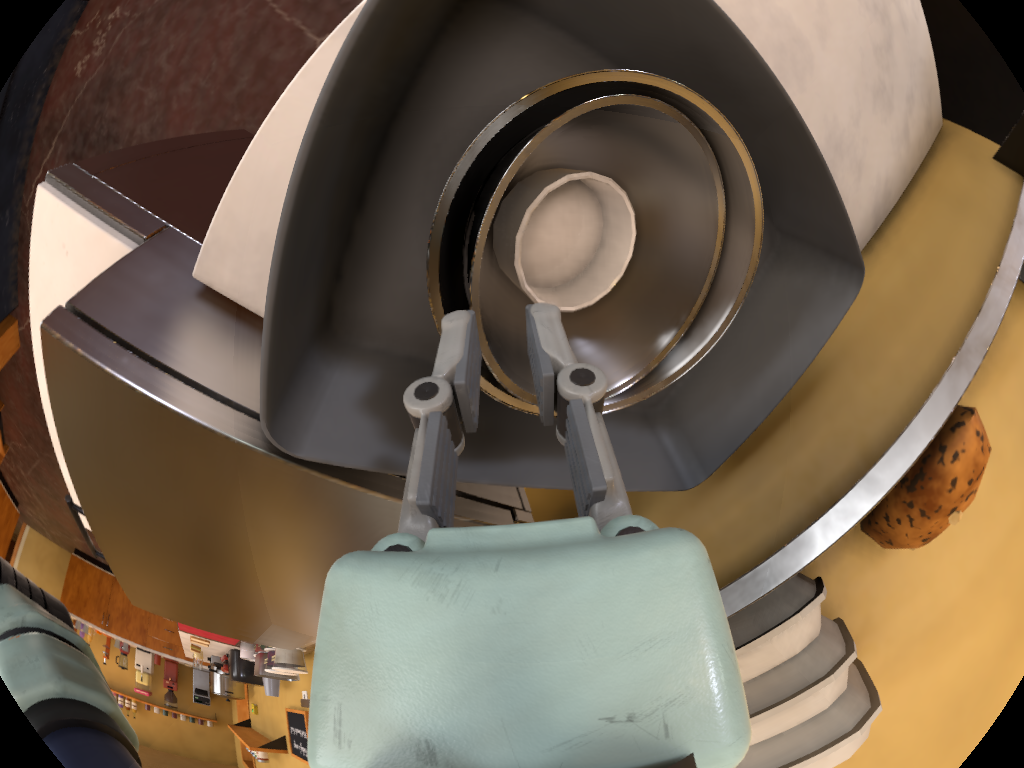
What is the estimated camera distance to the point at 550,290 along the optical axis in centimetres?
26.2

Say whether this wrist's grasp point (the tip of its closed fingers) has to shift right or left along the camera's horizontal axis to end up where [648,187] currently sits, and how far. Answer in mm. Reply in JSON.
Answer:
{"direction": "right", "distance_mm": 104}

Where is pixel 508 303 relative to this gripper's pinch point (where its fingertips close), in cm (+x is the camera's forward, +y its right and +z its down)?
(11.5, 0.1, -4.6)

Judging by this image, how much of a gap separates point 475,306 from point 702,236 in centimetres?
18.5

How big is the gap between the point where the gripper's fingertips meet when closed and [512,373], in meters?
0.07

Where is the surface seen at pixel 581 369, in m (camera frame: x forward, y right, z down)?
(0.105, 0.021, -0.004)

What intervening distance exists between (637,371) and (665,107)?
18.2cm

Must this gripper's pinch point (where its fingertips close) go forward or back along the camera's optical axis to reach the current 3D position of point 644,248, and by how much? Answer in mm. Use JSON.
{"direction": "forward", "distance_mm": 123}

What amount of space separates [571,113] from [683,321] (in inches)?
7.20

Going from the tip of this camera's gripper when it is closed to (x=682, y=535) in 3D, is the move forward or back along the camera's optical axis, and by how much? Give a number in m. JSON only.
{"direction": "back", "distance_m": 0.083}

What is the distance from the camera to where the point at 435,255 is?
15.4 cm

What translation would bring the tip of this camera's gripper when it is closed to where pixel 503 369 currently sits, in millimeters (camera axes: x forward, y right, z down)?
(56, -1, 4)

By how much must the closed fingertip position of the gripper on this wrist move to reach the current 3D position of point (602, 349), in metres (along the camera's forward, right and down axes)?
(0.135, 0.074, -0.015)

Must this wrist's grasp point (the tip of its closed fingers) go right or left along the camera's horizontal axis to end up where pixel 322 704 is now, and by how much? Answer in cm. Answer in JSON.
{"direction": "left", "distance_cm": 2.6}

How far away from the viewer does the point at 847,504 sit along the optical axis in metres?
0.16

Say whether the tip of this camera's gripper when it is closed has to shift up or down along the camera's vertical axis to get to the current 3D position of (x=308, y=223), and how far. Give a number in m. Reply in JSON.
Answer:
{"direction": "up", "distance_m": 0.064}

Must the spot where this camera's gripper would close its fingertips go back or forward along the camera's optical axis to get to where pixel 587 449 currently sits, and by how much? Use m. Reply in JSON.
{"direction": "back", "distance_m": 0.051}

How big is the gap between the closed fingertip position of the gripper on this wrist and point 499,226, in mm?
117

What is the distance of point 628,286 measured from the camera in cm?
27.5

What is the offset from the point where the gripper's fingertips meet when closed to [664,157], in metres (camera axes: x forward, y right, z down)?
(0.051, 0.104, -0.138)
